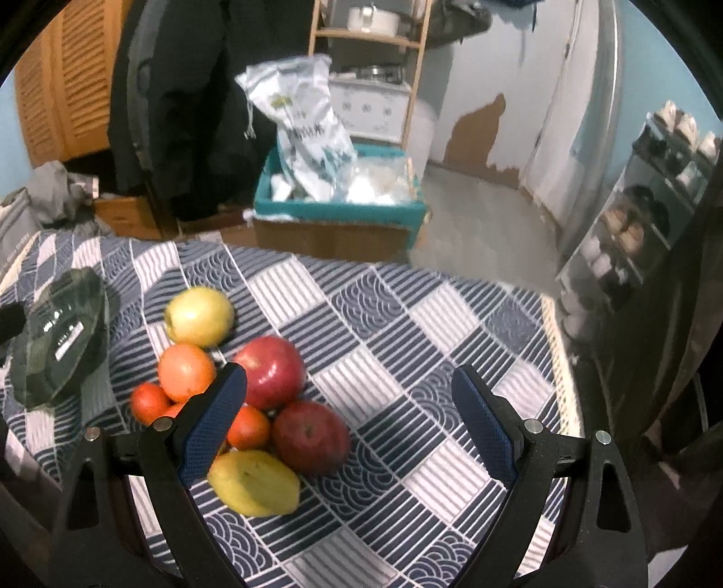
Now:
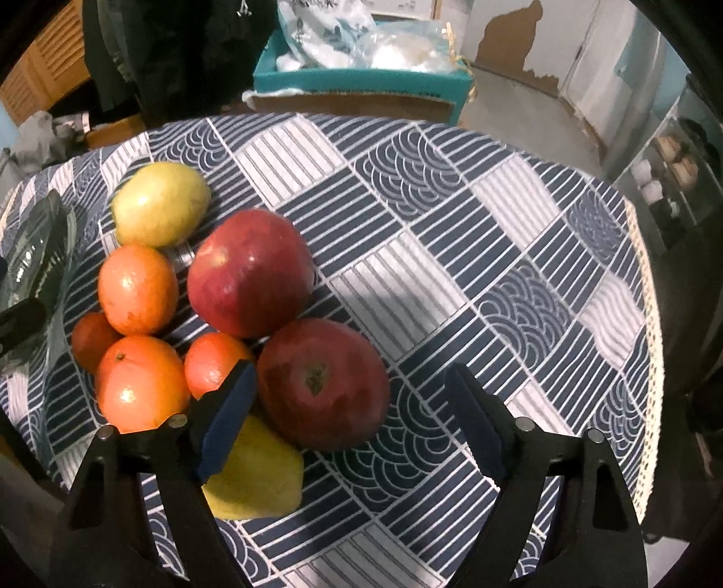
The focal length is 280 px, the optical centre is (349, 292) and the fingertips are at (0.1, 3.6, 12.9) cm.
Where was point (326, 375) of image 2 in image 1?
[314, 429]
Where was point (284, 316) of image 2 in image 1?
[289, 398]
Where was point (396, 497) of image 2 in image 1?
[358, 511]
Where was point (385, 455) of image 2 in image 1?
[349, 483]
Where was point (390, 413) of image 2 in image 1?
[352, 458]
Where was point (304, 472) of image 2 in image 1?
[297, 495]
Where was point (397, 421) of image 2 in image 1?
[356, 463]
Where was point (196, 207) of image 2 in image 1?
[228, 323]
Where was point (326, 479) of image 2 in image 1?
[312, 498]
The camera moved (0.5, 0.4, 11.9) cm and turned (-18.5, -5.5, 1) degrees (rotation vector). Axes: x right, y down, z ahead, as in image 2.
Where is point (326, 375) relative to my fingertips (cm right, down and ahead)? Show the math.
Same point in image 1: (314, 429)
Lens distortion: too large to triangulate
Estimated depth ≈ 11.9 cm
Right of the camera ≈ -1.0 cm
Down from the camera ≈ 3.7 cm
Offset = (right, down, depth) - fingertips = (-1.0, 3.7, 11.9) - (0.1, 3.6, 12.9) = (-1.1, 0.1, -1.0) cm
Between the fingers? yes
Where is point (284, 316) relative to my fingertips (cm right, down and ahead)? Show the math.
Same point in image 1: (289, 398)
Lens distortion: too large to triangulate
Estimated depth ≈ 14.3 cm
Right of the camera = (x - centre x) × depth / focal length = (284 - 349) × 14.3 / 280 = -3.3 cm
Down from the camera = (y - centre y) × depth / focal length = (316 - 292) × 14.3 / 280 = 1.2 cm
Offset = (right, down, depth) - fingertips = (-3.3, 1.2, 14.3) - (0.1, 3.6, 12.9) = (-3.4, -2.4, 1.4) cm
Between the fingers? no
